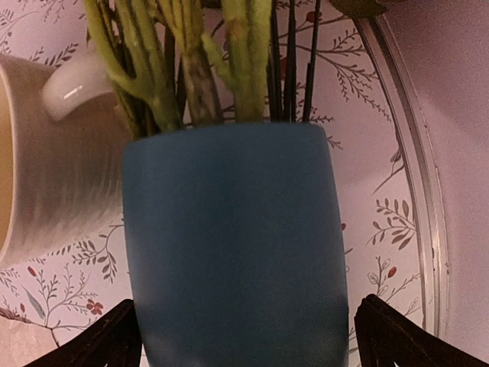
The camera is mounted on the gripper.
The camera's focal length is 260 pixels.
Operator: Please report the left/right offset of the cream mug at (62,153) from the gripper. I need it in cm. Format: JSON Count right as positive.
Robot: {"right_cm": -7.0}
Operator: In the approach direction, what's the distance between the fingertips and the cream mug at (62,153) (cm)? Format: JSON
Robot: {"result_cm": 1.6}
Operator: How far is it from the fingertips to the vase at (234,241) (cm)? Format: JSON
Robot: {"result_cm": 5.0}
